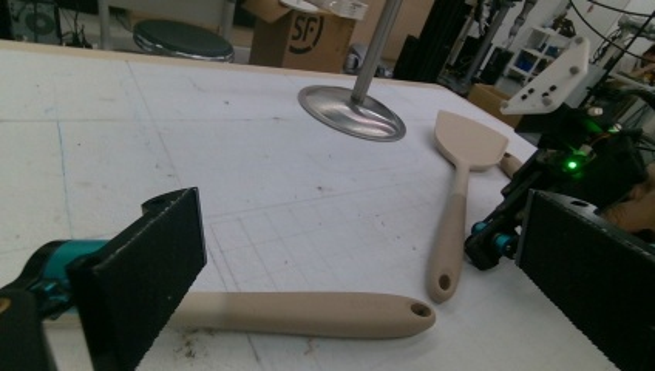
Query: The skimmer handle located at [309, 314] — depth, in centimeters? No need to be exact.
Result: About 17 cm from the camera.
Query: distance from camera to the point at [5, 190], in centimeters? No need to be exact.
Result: 19 cm.
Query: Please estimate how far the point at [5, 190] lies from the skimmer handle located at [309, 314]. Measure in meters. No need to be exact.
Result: Roughly 0.18 m in a straight line.
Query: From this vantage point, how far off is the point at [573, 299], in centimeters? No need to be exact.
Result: About 8 cm from the camera.
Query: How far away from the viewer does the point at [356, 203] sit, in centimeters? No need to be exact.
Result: Its depth is about 28 cm.
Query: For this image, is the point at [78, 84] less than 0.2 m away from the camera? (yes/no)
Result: no
